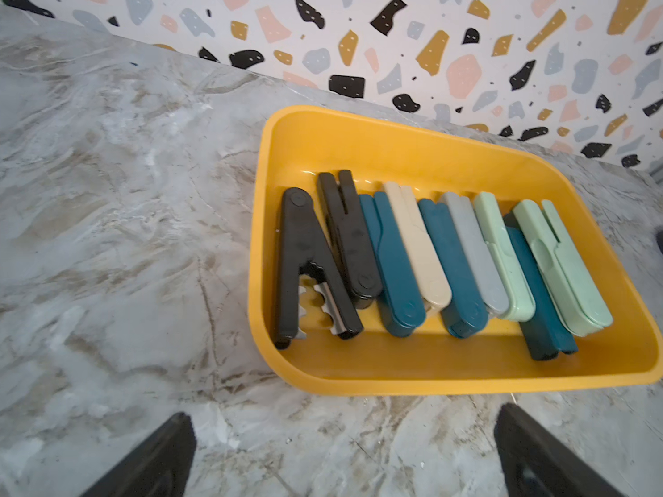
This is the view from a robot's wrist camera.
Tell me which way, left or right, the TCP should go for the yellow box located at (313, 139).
Pretty sure it's left.
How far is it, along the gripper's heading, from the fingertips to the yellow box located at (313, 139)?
Around 252 mm to go.
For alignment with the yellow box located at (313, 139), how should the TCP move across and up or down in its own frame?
Shift 26 mm to the left and 50 mm up.
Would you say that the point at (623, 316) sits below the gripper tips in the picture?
No.
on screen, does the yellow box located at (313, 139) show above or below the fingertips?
In the frame, the yellow box located at (313, 139) is above the fingertips.
